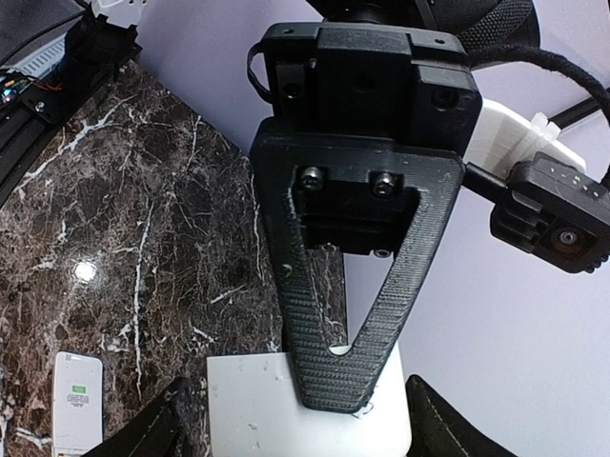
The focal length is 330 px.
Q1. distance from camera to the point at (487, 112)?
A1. That's 9.9 cm.

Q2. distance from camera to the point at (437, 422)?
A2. That's 6.7 cm.

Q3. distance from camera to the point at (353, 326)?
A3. That's 77.2 cm.

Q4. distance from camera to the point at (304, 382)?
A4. That's 7.3 cm.

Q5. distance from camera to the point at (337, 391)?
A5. That's 7.1 cm.

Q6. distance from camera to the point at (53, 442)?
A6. That's 20.8 cm.

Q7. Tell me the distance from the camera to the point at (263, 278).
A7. It's 59.2 cm away.

